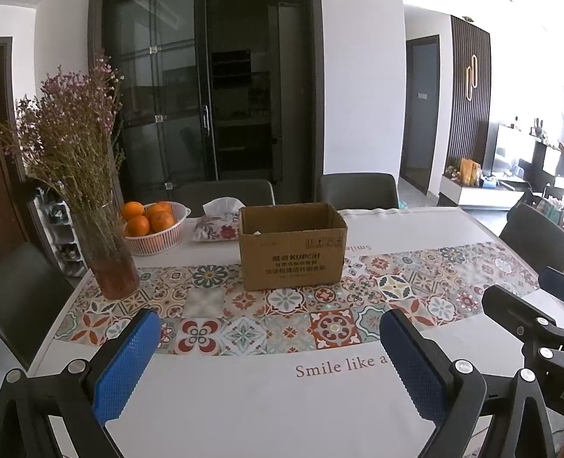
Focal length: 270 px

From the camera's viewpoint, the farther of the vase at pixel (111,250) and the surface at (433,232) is the surface at (433,232).
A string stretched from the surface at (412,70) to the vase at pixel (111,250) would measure 435.6 cm.
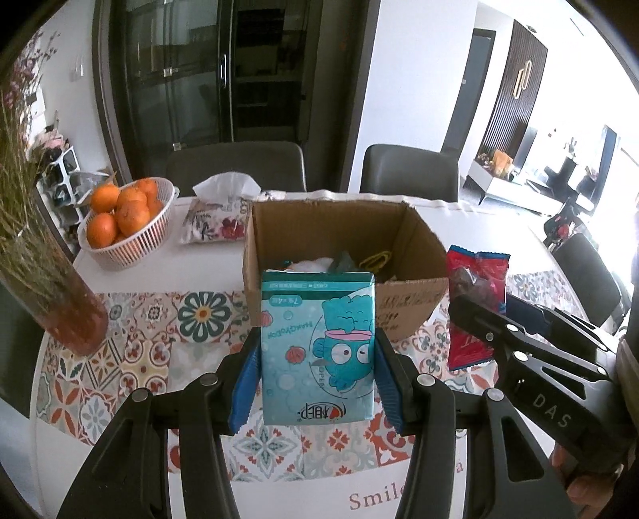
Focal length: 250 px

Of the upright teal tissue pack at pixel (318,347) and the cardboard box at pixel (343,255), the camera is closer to the upright teal tissue pack.
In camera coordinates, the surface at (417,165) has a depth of 66.6 cm.
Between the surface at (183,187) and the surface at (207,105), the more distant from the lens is the surface at (207,105).
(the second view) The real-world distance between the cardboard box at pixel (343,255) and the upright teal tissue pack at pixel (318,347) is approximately 26.8 cm.
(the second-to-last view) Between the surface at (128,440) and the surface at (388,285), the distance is 65.7 cm.
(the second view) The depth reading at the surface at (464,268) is 13.9 cm.
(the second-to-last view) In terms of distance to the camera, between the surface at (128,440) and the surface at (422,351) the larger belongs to the surface at (128,440).
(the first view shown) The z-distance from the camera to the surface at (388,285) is 62.3 cm.
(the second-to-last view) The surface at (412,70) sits 318.3 cm from the camera.
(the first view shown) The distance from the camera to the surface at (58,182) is 39.0 cm.
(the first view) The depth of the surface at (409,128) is 362.9 cm.
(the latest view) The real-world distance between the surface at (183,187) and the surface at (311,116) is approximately 116.3 cm.
